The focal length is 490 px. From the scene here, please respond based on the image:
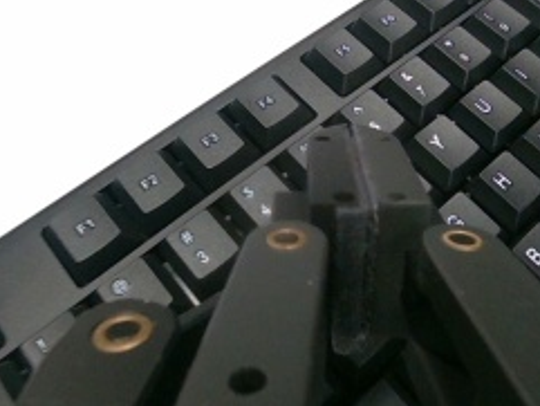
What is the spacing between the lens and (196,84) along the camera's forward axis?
166mm

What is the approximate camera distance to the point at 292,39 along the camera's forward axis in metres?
0.17

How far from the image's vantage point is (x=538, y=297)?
6.3cm

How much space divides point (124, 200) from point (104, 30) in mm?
83

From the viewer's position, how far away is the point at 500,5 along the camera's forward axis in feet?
0.48

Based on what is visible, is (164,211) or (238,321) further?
(164,211)

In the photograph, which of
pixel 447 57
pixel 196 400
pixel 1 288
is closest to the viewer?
pixel 196 400

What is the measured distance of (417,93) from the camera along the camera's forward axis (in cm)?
13.3

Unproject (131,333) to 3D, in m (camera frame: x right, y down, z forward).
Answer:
(-0.018, 0.017, 0.066)

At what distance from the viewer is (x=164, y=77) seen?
167 millimetres

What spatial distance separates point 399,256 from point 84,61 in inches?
5.35

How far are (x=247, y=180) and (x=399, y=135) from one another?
0.141 feet

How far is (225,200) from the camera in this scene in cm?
12.4

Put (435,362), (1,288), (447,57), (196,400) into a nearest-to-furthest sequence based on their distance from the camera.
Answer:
(196,400), (435,362), (1,288), (447,57)

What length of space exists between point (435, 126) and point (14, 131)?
0.13 meters

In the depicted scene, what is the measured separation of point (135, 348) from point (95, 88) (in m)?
0.13

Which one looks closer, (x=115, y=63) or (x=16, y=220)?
(x=16, y=220)

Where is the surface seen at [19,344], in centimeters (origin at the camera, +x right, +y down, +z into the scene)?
(-5.5, 3.1, 11.2)

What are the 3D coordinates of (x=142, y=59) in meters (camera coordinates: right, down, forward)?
(-0.043, -0.049, 0.172)

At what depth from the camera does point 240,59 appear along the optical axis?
170mm

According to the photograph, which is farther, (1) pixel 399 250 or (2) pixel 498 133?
(2) pixel 498 133

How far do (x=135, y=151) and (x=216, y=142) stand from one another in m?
0.02

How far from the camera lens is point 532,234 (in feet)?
0.38
